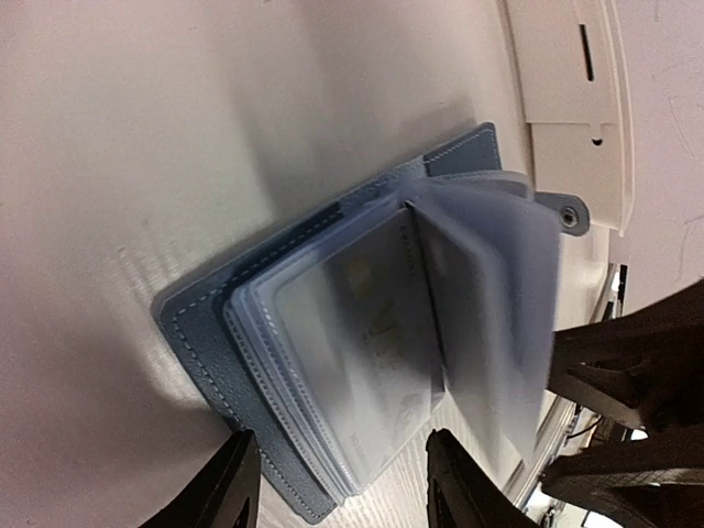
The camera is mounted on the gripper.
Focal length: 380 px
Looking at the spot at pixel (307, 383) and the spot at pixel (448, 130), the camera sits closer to the spot at pixel (307, 383).
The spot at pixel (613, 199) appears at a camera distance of 7.0 inches.
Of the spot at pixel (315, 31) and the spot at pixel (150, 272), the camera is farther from the spot at pixel (315, 31).
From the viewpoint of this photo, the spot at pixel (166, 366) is 3.2 inches away.
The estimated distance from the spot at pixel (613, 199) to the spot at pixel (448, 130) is 4.7 inches.
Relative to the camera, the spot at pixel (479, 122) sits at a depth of 6.5 inches.
